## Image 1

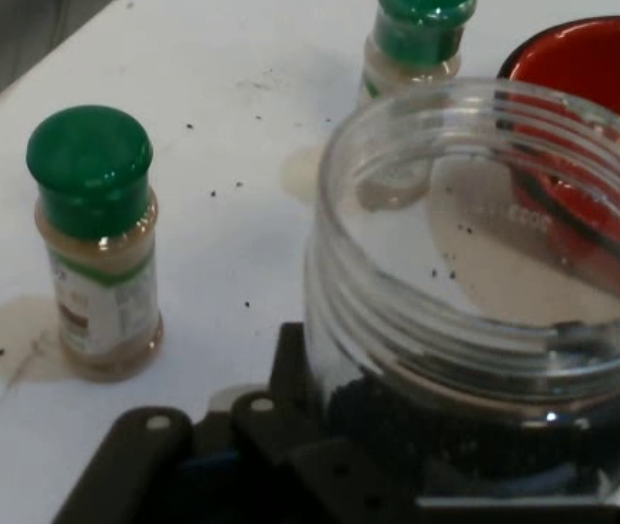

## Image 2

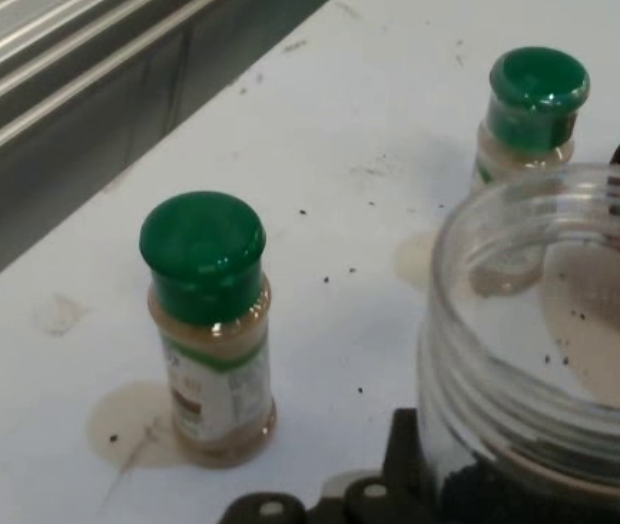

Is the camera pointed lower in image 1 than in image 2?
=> Yes.
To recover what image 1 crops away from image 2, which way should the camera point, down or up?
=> Up.
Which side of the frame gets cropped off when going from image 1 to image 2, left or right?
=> Right.
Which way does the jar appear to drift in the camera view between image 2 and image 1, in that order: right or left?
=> Left.
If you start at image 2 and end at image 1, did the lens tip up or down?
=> Down.
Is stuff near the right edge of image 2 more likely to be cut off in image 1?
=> No.
